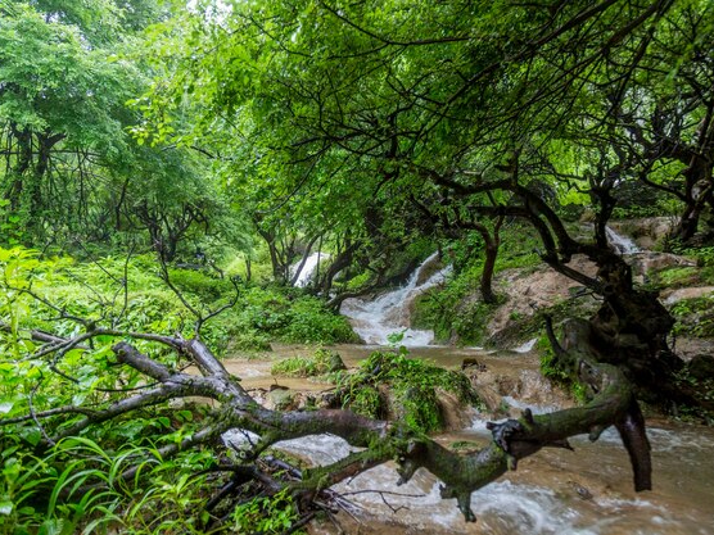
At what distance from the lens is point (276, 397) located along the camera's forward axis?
13.8 feet

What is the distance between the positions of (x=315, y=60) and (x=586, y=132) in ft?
11.9

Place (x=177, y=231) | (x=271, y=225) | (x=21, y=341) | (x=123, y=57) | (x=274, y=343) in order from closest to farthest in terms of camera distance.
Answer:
(x=21, y=341)
(x=123, y=57)
(x=271, y=225)
(x=274, y=343)
(x=177, y=231)

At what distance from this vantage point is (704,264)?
808cm

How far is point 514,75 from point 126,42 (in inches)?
393

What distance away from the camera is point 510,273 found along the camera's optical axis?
11.0 metres

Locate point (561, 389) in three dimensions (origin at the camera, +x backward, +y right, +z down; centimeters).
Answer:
(-492, 271, 161)

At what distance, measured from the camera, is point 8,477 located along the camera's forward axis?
164 cm

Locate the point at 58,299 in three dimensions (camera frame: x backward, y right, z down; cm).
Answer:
(-628, -490, 53)

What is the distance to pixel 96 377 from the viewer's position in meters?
2.25

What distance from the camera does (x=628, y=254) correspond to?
998 cm

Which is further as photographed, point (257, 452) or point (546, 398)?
point (546, 398)

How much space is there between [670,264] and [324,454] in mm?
9511

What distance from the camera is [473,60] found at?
2.85 meters

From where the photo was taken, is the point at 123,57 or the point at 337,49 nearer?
the point at 337,49

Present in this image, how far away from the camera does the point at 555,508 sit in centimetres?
251

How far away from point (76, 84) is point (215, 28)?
856 cm

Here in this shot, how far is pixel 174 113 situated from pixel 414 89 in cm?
900

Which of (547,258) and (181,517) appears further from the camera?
(547,258)

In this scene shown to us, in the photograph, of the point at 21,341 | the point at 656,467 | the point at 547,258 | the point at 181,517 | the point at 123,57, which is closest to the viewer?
the point at 181,517

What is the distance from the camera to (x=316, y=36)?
2.59 m

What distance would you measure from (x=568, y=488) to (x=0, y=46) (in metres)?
12.5

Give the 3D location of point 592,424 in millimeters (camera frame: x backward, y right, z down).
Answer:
(-1899, 1205, 801)
